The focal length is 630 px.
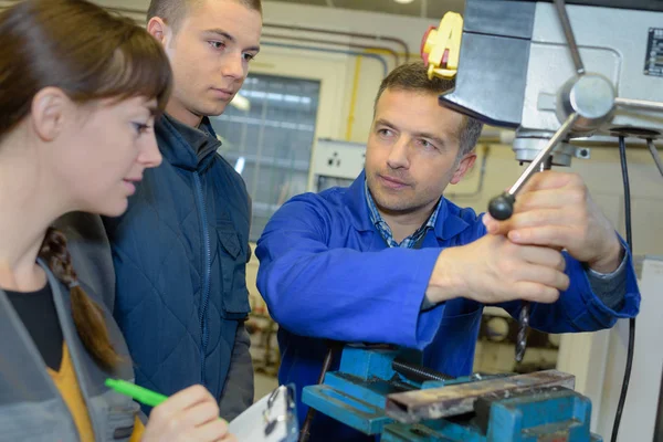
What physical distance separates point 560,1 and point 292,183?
9.96 ft

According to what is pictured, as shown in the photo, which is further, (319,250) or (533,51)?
(319,250)

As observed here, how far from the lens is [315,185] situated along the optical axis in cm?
325

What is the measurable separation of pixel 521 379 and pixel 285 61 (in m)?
3.08

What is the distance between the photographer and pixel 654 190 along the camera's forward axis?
3010 millimetres

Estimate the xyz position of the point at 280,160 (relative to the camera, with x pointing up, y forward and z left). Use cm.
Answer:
(35, 365, 30)

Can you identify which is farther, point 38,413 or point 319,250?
point 319,250

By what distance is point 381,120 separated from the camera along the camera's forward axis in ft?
3.66

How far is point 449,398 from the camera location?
586 mm

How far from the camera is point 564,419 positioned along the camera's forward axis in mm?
656

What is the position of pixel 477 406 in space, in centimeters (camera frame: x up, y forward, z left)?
(-18, 61, -14)

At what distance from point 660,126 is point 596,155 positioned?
2658 mm

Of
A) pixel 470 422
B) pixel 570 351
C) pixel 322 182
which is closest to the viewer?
pixel 470 422

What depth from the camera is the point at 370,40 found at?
3480mm

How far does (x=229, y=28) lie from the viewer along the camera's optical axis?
3.59ft

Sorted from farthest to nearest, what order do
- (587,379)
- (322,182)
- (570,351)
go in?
(322,182)
(570,351)
(587,379)

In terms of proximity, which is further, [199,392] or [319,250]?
[319,250]

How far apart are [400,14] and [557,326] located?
9.05 ft

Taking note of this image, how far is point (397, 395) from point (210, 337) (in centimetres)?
57

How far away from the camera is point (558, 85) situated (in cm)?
67

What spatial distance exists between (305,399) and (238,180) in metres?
0.64

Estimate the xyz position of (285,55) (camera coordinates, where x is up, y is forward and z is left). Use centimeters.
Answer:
(94, 355, 26)

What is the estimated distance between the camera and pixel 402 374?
76 cm
